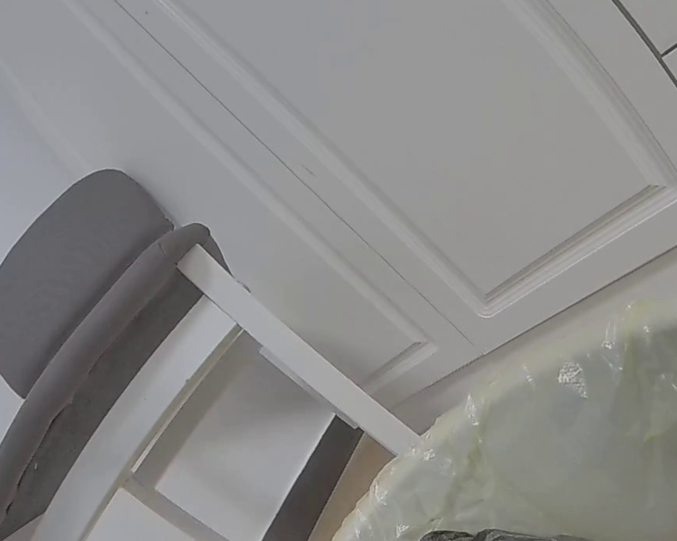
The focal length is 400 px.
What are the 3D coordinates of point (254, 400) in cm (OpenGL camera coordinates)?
(-21.2, -30.1, -98.0)

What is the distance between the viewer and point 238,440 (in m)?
0.914

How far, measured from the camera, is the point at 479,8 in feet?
1.154

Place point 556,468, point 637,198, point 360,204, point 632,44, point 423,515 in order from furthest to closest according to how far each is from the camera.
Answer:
point 360,204
point 637,198
point 632,44
point 423,515
point 556,468

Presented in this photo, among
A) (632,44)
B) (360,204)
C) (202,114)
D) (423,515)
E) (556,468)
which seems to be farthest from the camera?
(202,114)

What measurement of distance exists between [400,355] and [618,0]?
21.88 inches

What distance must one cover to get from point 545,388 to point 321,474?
3.110 feet

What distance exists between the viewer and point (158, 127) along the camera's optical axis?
0.655 meters

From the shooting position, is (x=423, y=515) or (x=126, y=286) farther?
(x=126, y=286)

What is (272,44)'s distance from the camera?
0.487 m

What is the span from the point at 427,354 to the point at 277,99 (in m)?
0.414

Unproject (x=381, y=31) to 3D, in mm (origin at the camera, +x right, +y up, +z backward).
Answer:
(29, 251, -415)

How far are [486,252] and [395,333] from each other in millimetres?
214

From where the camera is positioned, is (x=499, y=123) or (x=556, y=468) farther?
(x=499, y=123)

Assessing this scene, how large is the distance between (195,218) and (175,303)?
1.306 feet

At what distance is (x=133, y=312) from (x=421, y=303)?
37.2 cm

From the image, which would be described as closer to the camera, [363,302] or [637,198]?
[637,198]

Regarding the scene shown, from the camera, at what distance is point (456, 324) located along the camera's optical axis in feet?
1.822

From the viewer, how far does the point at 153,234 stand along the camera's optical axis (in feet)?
2.311

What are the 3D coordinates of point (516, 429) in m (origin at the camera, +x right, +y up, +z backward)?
(0.058, -0.053, -0.119)

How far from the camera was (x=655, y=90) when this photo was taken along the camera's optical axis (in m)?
0.292

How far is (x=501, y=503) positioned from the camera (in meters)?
0.126

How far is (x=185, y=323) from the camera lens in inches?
13.46
